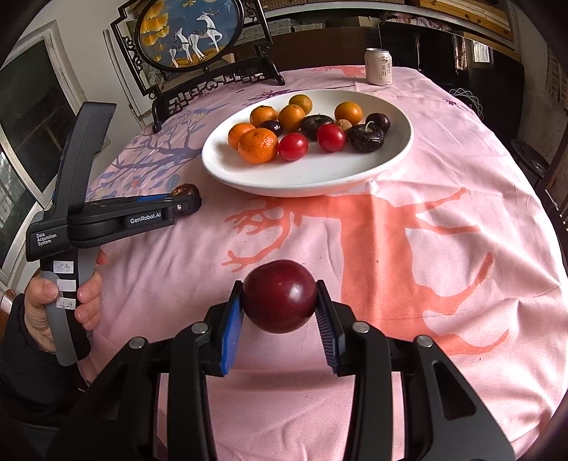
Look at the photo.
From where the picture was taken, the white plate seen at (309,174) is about 21 centimeters away.
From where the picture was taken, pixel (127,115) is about 107 centimeters away.
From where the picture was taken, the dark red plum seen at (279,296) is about 10 centimeters away.
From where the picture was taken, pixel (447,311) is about 11 centimeters away.
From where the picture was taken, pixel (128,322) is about 15 centimeters away.
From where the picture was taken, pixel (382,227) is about 16 centimeters away.
